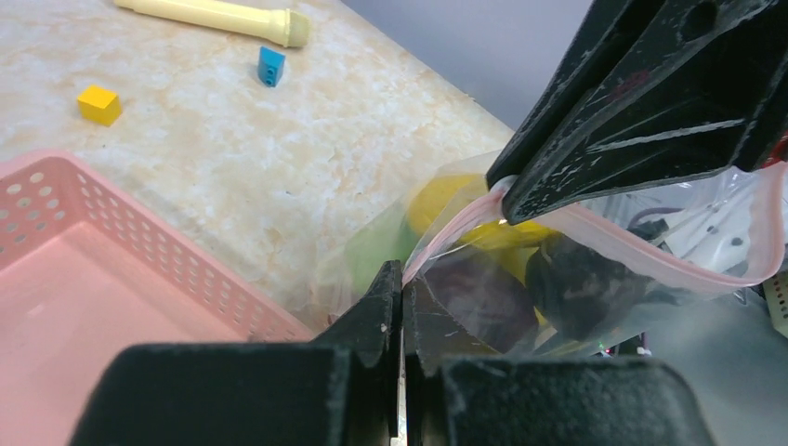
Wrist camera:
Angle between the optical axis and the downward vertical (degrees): 39 degrees
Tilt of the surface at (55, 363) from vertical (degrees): 89 degrees
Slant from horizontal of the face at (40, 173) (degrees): 82 degrees
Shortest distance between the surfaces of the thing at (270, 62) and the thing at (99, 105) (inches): 6.4 inches
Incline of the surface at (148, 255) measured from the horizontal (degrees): 85 degrees
